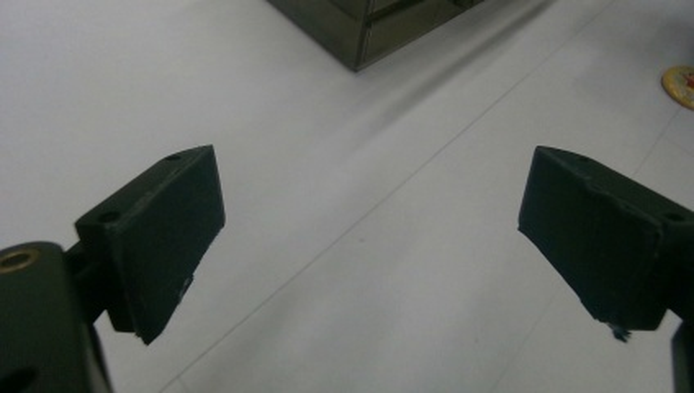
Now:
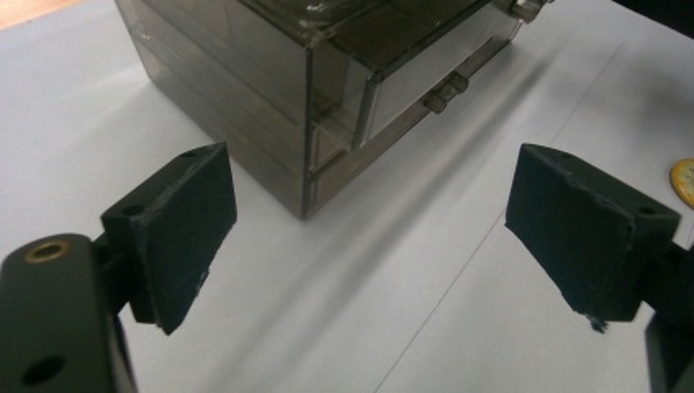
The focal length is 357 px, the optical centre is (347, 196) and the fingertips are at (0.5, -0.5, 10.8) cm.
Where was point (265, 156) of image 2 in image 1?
[333, 9]
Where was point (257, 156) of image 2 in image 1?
[325, 8]
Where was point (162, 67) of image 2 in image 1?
out of view
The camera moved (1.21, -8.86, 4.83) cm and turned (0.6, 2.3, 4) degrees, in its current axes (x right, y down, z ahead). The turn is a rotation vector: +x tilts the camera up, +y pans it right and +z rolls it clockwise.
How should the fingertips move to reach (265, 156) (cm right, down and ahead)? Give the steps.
Match in image 1: (333, 9)
Lens distortion: small
Corrected for the turn = (333, 9) rotated by (-0.6, -2.3, -4) degrees = (306, 15)
Disparity in y = 15 - 156 = -141 px
Pixels from centre = 15 - 196 = -181 px
Depth = (focal length * move down - pixels from centre * move ahead) / disparity = (357 * (-8.86) - (-181) * 4.83) / (-141) = (-3163.02 - (-874.23)) / (-141) = -2288.79 / (-141) = 16.2 cm
Right of the camera = (x - centre x) * depth / focal length = (265 - 347) * 16.2 / 357 = -3.7 cm
Down from the camera = (y - centre y) * depth / focal length = (156 - 196) * 16.2 / 357 = -1.8 cm
Offset = (right, down, depth) - fingertips = (-3.7, -1.8, 16.2) - (0.5, -0.5, 10.8) = (-4.2, -1.3, 5.4) cm
If I closed now, would that point be between the fingertips? no
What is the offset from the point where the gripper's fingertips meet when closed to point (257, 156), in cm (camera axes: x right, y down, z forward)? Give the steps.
Match in image 1: (325, 8)
Lens distortion: small
Corrected for the turn = (325, 8) rotated by (-0.6, -2.3, -4) degrees = (298, 14)
Disparity in y = 14 - 156 = -142 px
Pixels from centre = 14 - 196 = -182 px
Depth = (focal length * move down - pixels from centre * move ahead) / disparity = (357 * (-8.86) - (-182) * 4.83) / (-142) = (-3163.02 - (-879.06)) / (-142) = -2283.96 / (-142) = 16.1 cm
Right of the camera = (x - centre x) * depth / focal length = (257 - 347) * 16.1 / 357 = -4.1 cm
Down from the camera = (y - centre y) * depth / focal length = (156 - 196) * 16.1 / 357 = -1.8 cm
Offset = (right, down, depth) - fingertips = (-4.1, -1.8, 16.1) - (0.5, -0.5, 10.8) = (-4.6, -1.3, 5.3) cm
If I closed now, would that point be between the fingertips? no
